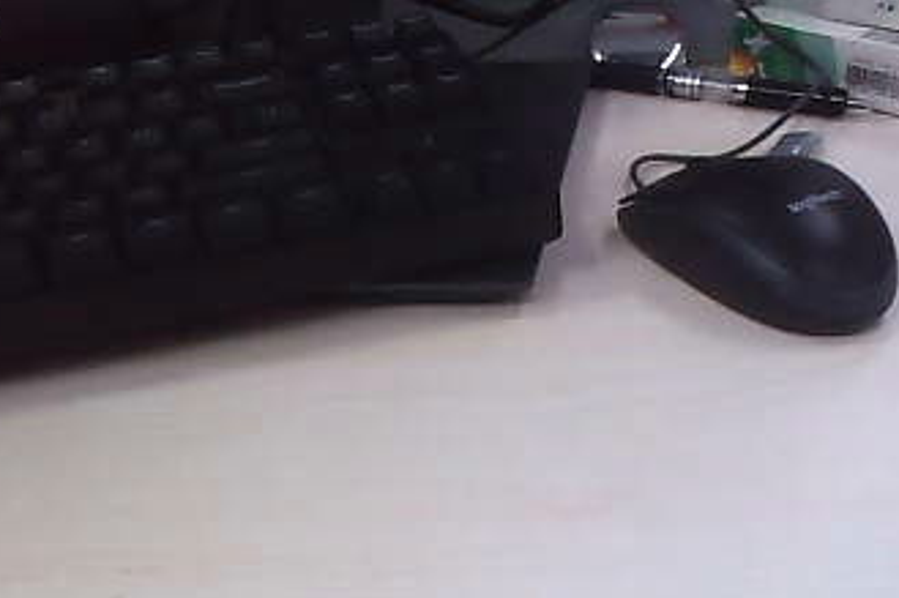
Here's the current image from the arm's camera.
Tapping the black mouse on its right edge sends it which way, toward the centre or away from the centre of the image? Toward the centre.
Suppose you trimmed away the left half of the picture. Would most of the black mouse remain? Yes.
